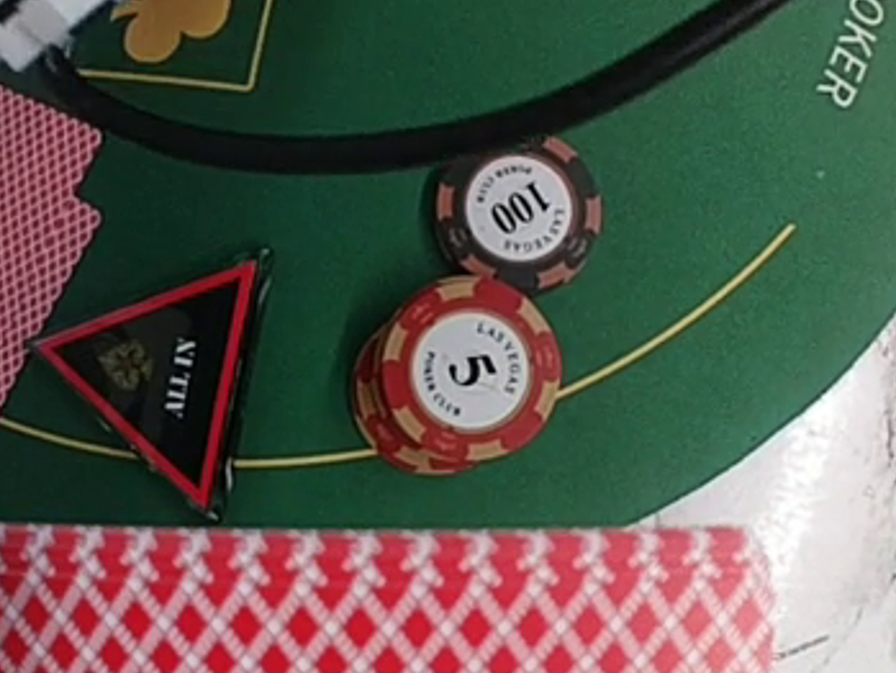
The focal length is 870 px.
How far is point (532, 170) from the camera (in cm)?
20.1
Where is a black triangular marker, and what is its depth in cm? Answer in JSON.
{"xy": [157, 366], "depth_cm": 20.9}
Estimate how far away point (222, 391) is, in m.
0.208
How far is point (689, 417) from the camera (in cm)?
20.5
